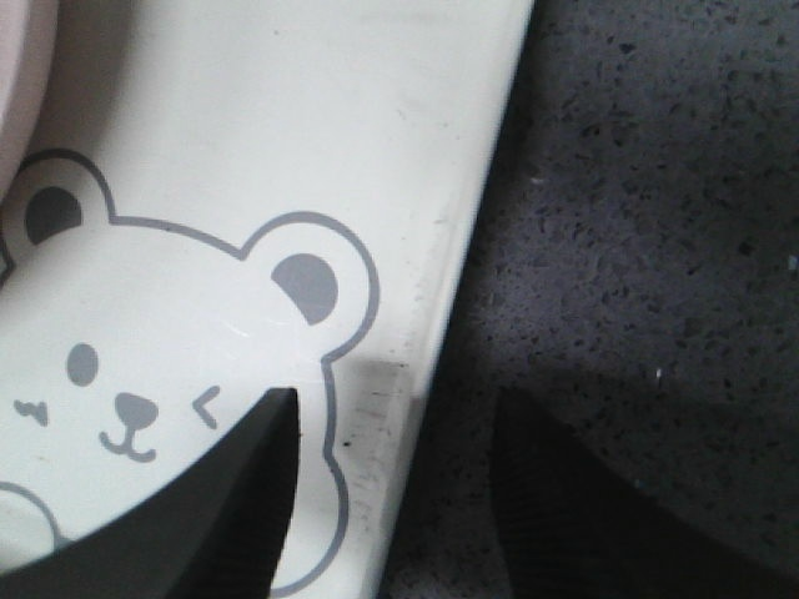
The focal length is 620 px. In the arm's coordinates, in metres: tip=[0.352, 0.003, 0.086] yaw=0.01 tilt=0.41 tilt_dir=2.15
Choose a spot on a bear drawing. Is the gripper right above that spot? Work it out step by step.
Bear drawing: at (126, 362)
Going straight down, the gripper lands at: (415, 412)
Offset right in the picture ≈ -0.074 m
Offset up in the picture ≈ 0.007 m
Picture right, in the arm's axes = (cos(yaw), sin(yaw)) = (cos(0.01), sin(0.01)) = (1.000, 0.010)
Picture up, in the arm's axes = (-sin(yaw), cos(yaw)) = (-0.010, 1.000)
Move = offset right * picture right + offset up * picture up = -0.074 * (1.000, 0.010) + 0.007 * (-0.010, 1.000) = (-0.074, 0.006) m
Goal = tip + move = (0.352, 0.003) + (-0.074, 0.006) = (0.278, 0.009) m
Length of the move = sqrt((-0.074)^2 + 0.006^2) = 0.074 m
Lined up (within 0.02 m)? 0.074 >= 0.02, so no
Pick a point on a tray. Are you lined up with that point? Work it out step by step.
Tray: at (313, 150)
Going straight down, the gripper lands at: (415, 412)
Offset right in the picture ≈ -0.025 m
Offset up in the picture ≈ 0.058 m
Picture right, in the arm's axes = (cos(yaw), sin(yaw)) = (cos(0.01), sin(0.01)) = (1.000, 0.010)
Picture up, in the arm's axes = (-sin(yaw), cos(yaw)) = (-0.010, 1.000)
Move = offset right * picture right + offset up * picture up = -0.025 * (1.000, 0.010) + 0.058 * (-0.010, 1.000) = (-0.026, 0.058) m
Goal = tip + move = (0.352, 0.003) + (-0.026, 0.058) = (0.326, 0.061) m
Length of the move = sqrt((-0.026)^2 + 0.058^2) = 0.064 m
Lined up (within 0.02 m)? 0.064 >= 0.02, so no
